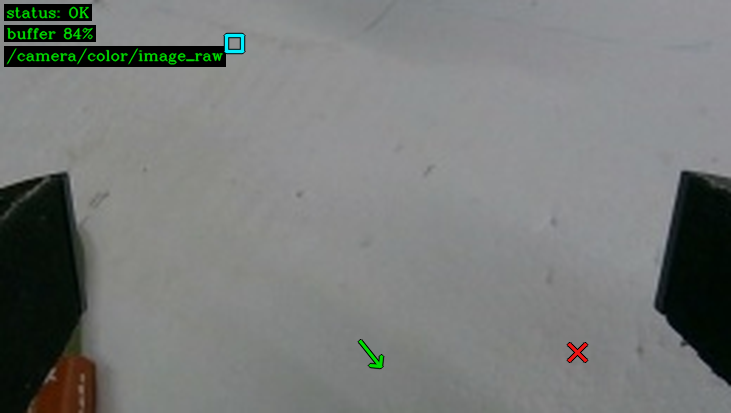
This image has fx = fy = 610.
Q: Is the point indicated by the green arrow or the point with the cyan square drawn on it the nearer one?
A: the point indicated by the green arrow
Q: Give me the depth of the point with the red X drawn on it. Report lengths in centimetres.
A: approximately 16.7 cm
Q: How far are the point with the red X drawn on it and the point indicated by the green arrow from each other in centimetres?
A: approximately 5.1 cm
